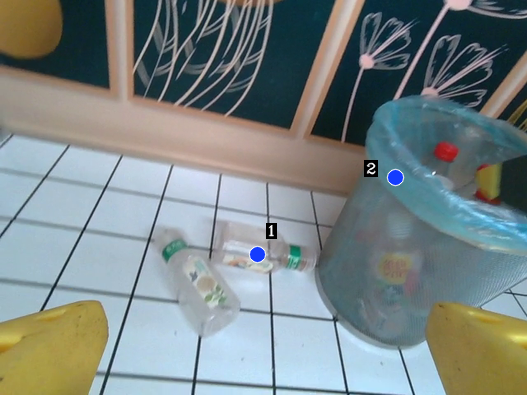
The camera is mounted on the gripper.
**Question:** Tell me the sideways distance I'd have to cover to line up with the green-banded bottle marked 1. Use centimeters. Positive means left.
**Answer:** +0.9

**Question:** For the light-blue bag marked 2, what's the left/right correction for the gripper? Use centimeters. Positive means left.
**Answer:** -13.1

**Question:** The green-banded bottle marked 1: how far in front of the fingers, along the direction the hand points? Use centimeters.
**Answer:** 33.8

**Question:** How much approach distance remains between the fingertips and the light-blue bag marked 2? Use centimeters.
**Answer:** 23.3

